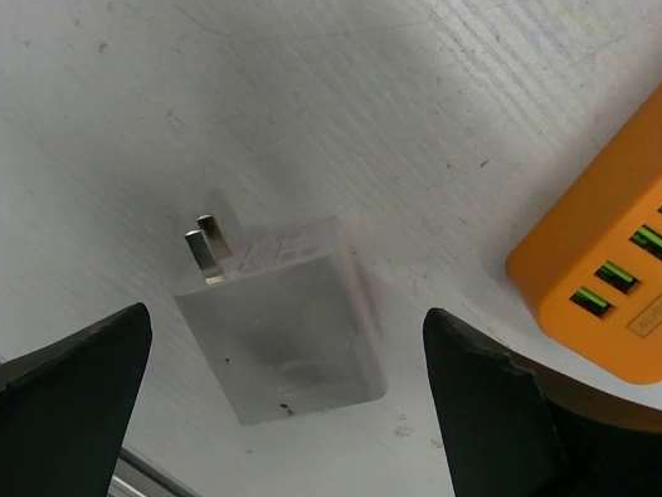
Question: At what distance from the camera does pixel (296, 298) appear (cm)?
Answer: About 14.6 cm.

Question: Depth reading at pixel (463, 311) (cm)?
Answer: About 17.8 cm.

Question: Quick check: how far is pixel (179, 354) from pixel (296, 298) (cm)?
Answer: About 7.4 cm.

